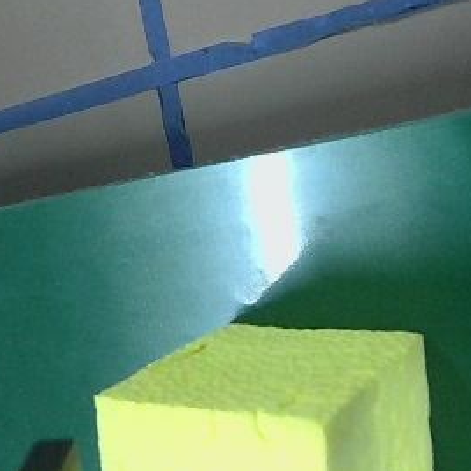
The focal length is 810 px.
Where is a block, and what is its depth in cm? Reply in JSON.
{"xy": [268, 456], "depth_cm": 16.0}
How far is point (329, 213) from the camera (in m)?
0.218
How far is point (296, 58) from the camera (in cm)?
29.2
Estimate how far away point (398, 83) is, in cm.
27.4
